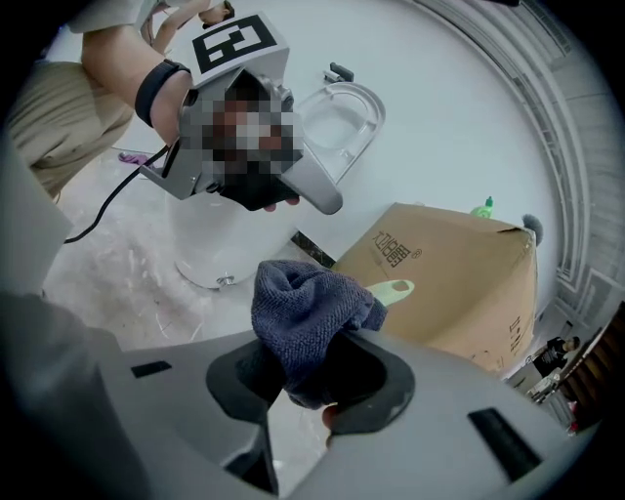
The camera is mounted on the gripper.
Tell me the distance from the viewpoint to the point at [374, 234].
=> 0.744 metres
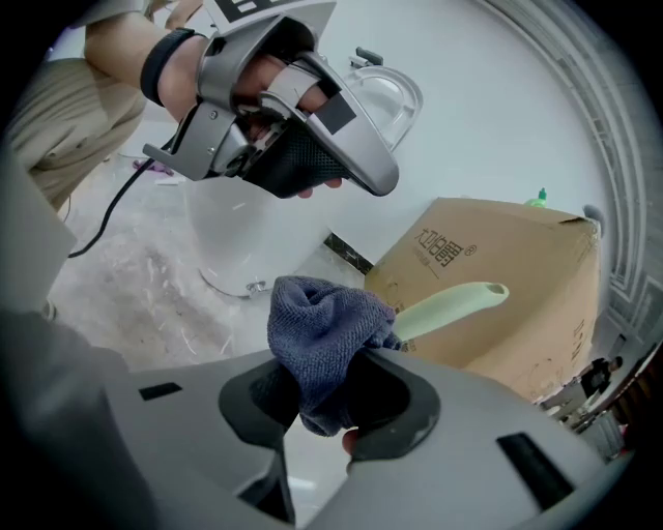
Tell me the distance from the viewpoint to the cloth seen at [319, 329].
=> 0.086 metres
